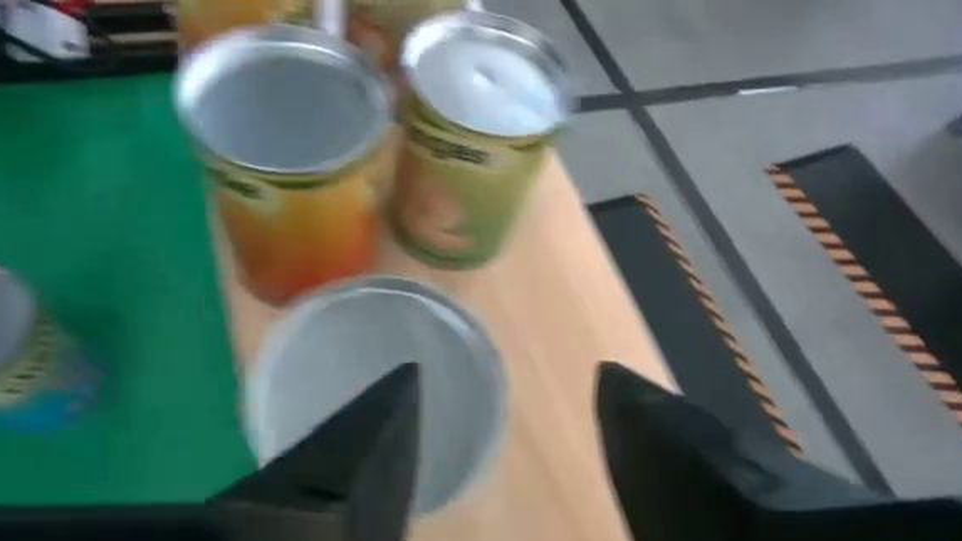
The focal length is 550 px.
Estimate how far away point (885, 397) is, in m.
1.507
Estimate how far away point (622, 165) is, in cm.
173.3
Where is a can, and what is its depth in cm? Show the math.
Pixel: (486, 111)
Edge pixels: (406, 135), (550, 147)
Size in pixels = sqrt((550 - 406)^2 + (147 - 135)^2) = 144 px
Physical size: about 5.7 cm
Distance from the camera = focal length * physical size / size in pixels = 550 * 5.7 / 144 = 21.8 cm
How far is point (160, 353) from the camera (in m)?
0.377
